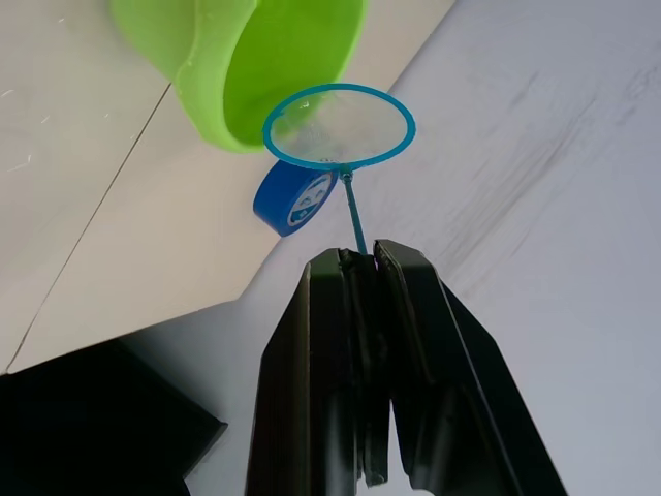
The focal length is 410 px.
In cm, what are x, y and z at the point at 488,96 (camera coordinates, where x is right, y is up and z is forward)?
(22.7, 21.3, 57.7)

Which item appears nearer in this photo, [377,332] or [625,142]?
[377,332]

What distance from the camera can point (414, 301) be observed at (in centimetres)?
6.7

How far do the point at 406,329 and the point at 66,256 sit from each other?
29.3 centimetres

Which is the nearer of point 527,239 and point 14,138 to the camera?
point 14,138

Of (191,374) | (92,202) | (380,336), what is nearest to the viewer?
(380,336)

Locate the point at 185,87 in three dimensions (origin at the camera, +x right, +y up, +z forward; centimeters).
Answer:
(-5.9, 6.5, 16.5)

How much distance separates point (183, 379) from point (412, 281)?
2.662 ft

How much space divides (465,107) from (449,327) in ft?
1.935

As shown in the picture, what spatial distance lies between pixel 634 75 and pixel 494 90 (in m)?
0.176

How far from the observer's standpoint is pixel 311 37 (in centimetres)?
22.8

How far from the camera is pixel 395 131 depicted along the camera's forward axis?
205 millimetres

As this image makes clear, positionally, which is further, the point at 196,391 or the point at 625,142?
the point at 196,391

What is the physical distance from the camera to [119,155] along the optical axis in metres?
0.252

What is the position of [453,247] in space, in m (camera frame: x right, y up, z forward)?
(0.184, -0.004, 0.603)

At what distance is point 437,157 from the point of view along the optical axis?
603 millimetres

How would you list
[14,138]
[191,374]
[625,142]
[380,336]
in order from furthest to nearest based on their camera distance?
[191,374] → [625,142] → [14,138] → [380,336]

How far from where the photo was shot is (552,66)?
0.554 m

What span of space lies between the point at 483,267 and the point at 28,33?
22.19 inches

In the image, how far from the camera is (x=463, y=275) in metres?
0.599

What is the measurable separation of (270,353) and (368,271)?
27 mm

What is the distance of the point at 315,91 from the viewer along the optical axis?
20.7 cm

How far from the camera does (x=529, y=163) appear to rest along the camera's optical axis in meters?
0.570
